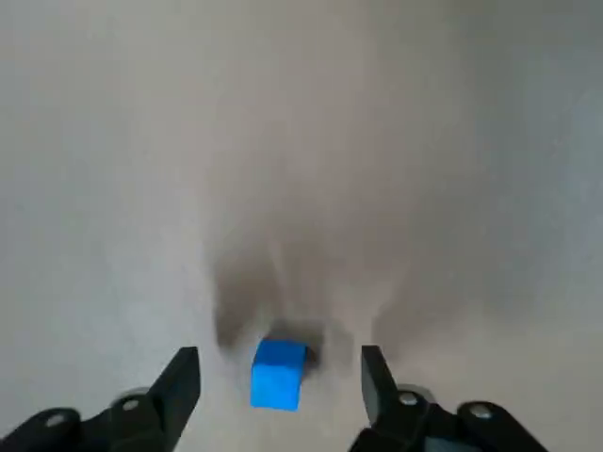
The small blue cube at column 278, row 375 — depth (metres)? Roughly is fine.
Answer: Somewhere near 0.14 m.
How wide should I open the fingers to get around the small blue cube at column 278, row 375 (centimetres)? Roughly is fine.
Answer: Around 2 cm across.
